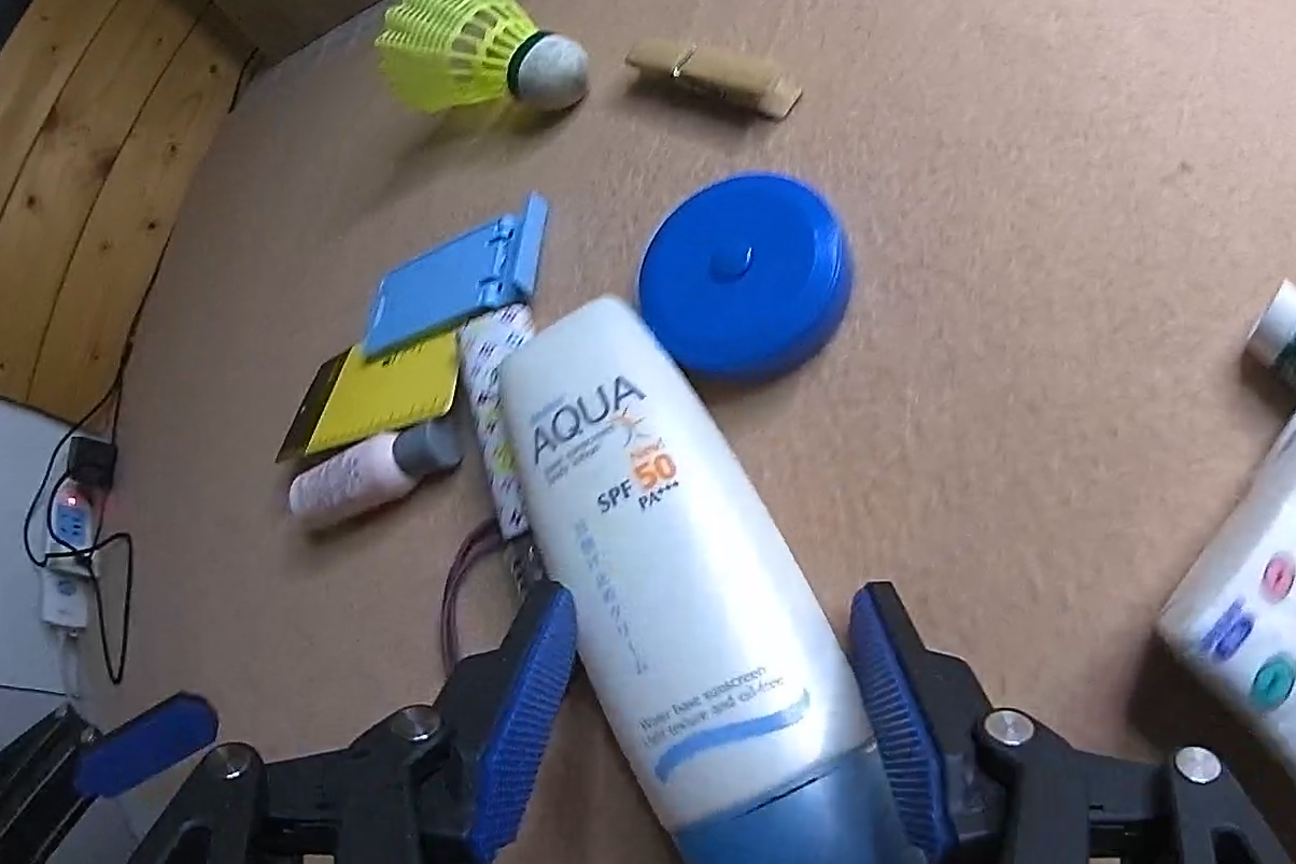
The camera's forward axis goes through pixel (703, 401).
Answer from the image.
Q1. x, y, z in centimeters of the shuttlecock relative to the camera (x right, y down, z forward)?
A1. (-8.7, -13.4, 19.2)

Q2. With the camera at the origin and axes x right, y down, z forward, what are the coordinates of the blue lid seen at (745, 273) in centimeters?
A2. (0.8, -3.3, 14.4)

